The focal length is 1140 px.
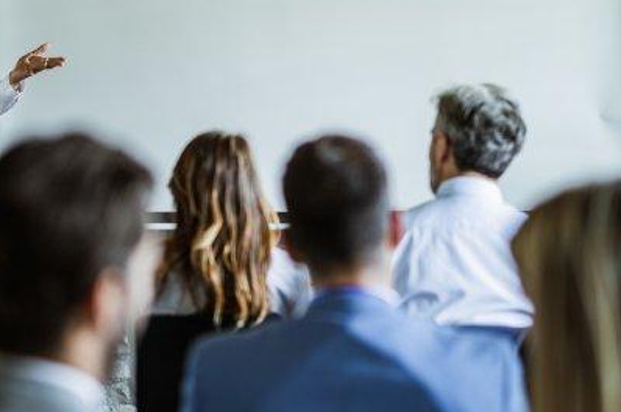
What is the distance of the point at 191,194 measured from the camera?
2.36 metres

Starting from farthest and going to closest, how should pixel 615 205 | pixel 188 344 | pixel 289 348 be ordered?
pixel 188 344, pixel 289 348, pixel 615 205

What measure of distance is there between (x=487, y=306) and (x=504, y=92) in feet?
1.83

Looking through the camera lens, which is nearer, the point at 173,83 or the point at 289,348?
the point at 289,348

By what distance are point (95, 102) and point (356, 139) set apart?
263 centimetres

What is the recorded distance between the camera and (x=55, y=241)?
3.12 ft

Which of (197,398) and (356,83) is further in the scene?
(356,83)

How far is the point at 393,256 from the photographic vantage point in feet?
8.27

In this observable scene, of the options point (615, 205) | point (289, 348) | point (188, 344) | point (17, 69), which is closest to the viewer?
point (615, 205)

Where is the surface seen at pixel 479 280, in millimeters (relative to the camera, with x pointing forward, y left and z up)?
(2489, -364, -159)

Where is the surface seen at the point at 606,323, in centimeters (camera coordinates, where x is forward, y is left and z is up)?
(92, -23, -9)

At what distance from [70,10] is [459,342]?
10.1ft

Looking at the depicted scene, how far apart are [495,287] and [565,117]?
1941mm

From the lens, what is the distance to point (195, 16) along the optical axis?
4.26 meters

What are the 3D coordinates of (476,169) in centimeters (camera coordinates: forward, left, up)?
(266, -38, 9)

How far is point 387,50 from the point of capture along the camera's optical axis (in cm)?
428

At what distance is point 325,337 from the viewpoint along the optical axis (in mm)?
1470

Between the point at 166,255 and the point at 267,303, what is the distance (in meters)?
0.23

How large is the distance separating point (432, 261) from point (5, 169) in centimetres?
161

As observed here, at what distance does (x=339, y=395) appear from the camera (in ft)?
4.69

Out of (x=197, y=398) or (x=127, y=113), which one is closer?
(x=197, y=398)

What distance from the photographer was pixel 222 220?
233cm

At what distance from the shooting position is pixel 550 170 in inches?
170
